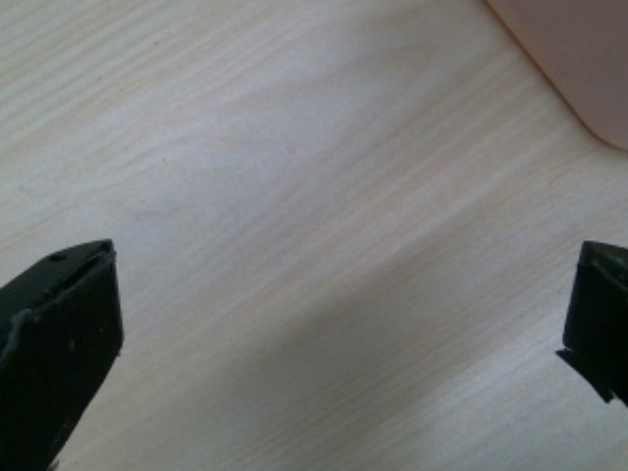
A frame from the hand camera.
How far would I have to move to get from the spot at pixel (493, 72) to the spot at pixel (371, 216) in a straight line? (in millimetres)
63 millimeters
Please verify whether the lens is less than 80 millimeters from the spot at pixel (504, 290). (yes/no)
No
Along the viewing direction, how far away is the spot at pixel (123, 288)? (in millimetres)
150 millimeters
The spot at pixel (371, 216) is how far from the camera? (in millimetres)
148 millimeters
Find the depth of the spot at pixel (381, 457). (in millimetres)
138 millimeters
